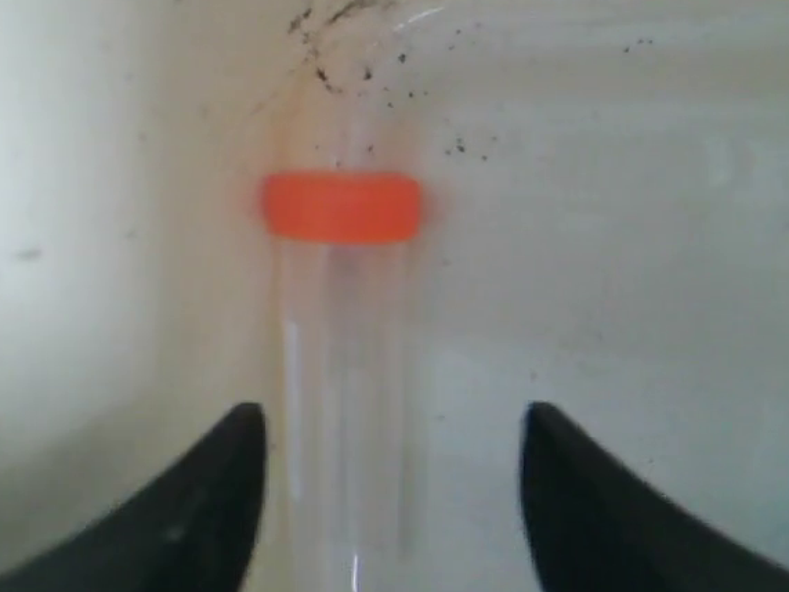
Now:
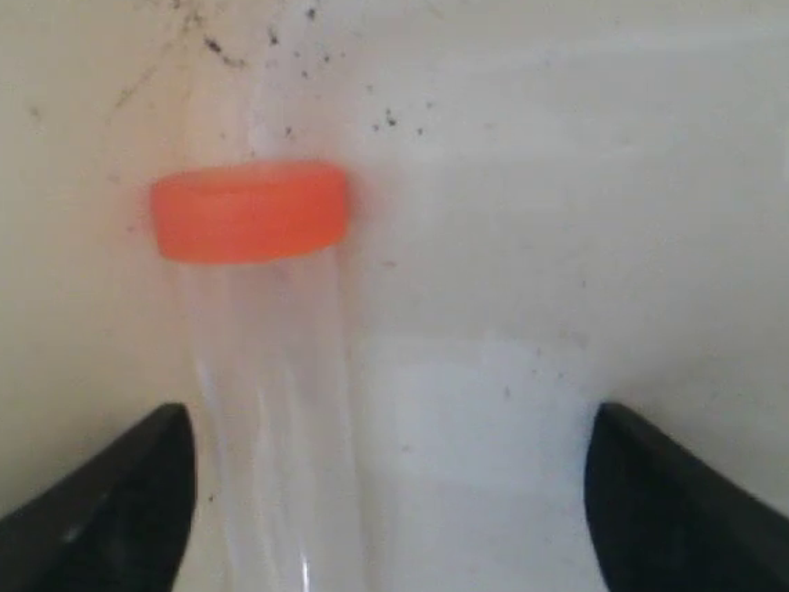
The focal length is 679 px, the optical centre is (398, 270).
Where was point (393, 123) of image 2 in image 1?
[462, 150]
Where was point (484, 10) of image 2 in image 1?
[544, 68]
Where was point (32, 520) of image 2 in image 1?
on the gripper
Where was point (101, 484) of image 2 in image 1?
on the gripper
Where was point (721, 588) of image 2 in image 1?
on the gripper
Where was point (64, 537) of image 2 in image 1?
on the gripper
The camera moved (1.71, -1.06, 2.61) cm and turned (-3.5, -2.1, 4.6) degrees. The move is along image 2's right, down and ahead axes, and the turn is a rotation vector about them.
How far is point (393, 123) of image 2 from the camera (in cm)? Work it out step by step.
In image 1: (462, 150)
Lens distortion: small
Corrected for the turn = (462, 150) rotated by (3.5, 2.1, -4.6) degrees = (476, 100)
Parallax in x = 476 - 393 = 83 px
Pixels from centre = 476 - 398 = 78 px
Depth = (focal length * move right - pixels from centre * move ahead) / parallax = (679 * 1.71 - 78 * 2.61) / 83 = (1161.09 - 203.58) / 83 = 957.51 / 83 = 11.5 cm
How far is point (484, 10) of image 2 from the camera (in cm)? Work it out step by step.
In image 1: (544, 68)
Lens distortion: small
Corrected for the turn = (544, 68) rotated by (3.5, 2.1, -4.6) degrees = (555, 8)
Parallax in x = 555 - 484 = 71 px
Pixels from centre = 555 - 398 = 157 px
Depth = (focal length * move right - pixels from centre * move ahead) / parallax = (679 * 1.71 - 157 * 2.61) / 71 = (1161.09 - 409.77) / 71 = 751.32 / 71 = 10.6 cm
